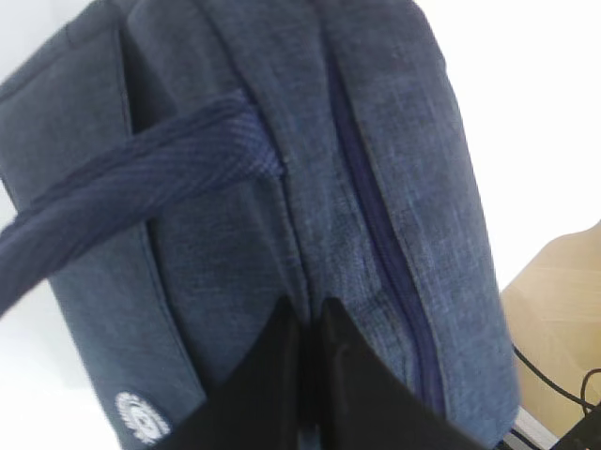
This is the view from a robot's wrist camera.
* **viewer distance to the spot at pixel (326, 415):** 8.3 cm
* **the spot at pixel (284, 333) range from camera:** 9.6 cm
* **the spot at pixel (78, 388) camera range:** 33.2 cm
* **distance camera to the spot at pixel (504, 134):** 42.8 cm
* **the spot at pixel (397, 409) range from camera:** 7.1 cm
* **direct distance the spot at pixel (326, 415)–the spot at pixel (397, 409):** 1.7 cm
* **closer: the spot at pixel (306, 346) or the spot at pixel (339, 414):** The spot at pixel (339, 414)
